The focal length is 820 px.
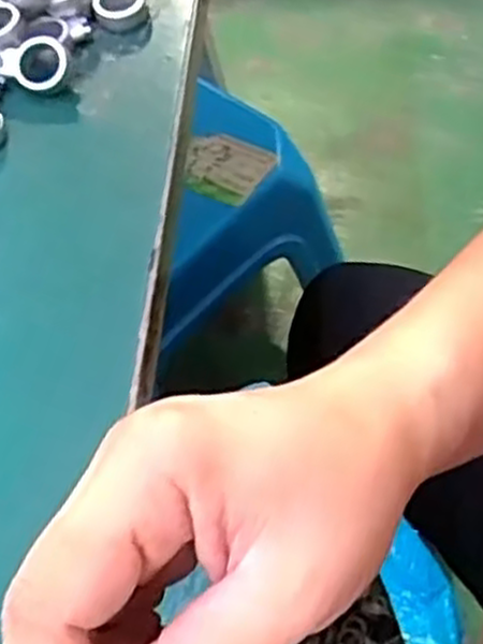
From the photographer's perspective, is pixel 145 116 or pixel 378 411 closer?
pixel 378 411

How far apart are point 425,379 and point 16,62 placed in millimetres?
261

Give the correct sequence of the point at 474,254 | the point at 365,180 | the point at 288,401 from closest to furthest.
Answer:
1. the point at 288,401
2. the point at 474,254
3. the point at 365,180

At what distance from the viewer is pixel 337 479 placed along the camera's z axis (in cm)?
20.0

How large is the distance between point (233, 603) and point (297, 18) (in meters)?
1.33

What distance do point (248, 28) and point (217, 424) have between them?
1315 millimetres

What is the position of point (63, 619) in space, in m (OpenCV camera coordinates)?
(-0.035, 0.060, 0.184)

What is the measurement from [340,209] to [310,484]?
3.482 ft

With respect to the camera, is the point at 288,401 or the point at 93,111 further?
the point at 93,111

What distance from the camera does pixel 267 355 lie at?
1154 millimetres

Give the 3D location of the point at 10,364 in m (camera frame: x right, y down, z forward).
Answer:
(-0.085, 0.014, 0.327)

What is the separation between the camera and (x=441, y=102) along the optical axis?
1.27 m

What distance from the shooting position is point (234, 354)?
113.0 centimetres

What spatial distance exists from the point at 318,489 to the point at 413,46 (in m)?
1.25

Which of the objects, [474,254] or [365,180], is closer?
[474,254]

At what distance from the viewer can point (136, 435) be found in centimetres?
19.9

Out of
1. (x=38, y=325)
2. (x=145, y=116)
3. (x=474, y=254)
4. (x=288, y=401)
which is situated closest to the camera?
(x=288, y=401)

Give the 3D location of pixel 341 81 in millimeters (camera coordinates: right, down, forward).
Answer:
(174, -420, 1385)

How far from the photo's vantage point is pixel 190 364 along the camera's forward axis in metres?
1.09

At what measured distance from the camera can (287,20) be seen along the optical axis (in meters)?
1.39

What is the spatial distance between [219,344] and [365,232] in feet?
0.91

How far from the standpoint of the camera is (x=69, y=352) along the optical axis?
1.063 feet

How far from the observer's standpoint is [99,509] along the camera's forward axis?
0.625ft
